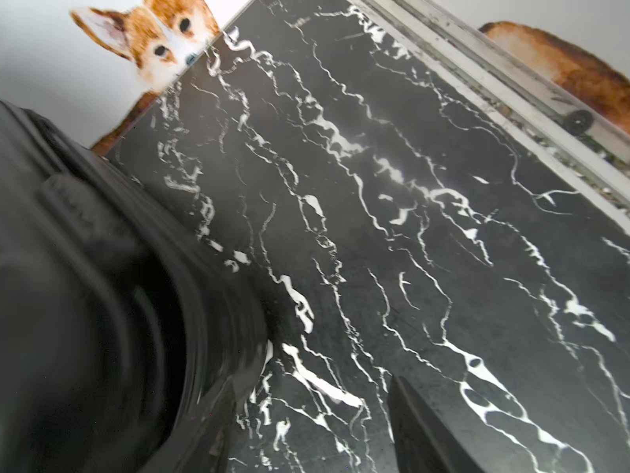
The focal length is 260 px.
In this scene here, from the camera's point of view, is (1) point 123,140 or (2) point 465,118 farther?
(1) point 123,140

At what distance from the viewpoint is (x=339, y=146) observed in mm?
251

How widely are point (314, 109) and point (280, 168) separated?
66 mm

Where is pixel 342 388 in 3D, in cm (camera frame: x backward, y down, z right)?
(-19.9, 10.7, 2.1)

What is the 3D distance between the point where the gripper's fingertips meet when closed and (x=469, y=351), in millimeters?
133

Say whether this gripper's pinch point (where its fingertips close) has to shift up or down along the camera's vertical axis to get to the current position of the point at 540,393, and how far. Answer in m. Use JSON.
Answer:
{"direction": "down", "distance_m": 0.036}

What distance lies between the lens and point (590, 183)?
0.176 m

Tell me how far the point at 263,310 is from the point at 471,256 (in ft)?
0.567

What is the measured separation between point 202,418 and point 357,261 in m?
0.159

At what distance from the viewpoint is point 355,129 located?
24.9 cm

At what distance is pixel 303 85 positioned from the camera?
0.285 m

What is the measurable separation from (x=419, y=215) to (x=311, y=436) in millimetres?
179

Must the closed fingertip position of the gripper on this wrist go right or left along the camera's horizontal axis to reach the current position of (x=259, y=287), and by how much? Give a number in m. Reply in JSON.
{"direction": "left", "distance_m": 0.052}

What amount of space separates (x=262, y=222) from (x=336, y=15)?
0.226m

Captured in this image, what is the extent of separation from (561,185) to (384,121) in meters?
0.136

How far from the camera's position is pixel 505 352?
0.169 meters

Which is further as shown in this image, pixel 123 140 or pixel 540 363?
pixel 123 140

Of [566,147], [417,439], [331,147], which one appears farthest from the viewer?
[331,147]

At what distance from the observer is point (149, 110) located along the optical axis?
0.382 meters

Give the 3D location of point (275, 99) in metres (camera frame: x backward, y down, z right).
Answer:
(-0.295, -0.141, -0.044)

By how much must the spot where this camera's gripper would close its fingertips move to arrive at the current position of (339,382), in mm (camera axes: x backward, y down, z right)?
(-106, 52, 18)

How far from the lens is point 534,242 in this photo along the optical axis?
17.8 centimetres

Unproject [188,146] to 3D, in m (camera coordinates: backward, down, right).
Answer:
(-0.331, -0.105, -0.158)

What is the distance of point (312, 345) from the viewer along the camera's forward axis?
21.5cm

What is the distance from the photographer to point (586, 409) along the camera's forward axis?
15.0cm

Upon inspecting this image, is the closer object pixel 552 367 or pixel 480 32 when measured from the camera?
pixel 552 367

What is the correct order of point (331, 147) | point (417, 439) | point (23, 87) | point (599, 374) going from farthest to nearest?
point (23, 87) > point (331, 147) > point (599, 374) > point (417, 439)
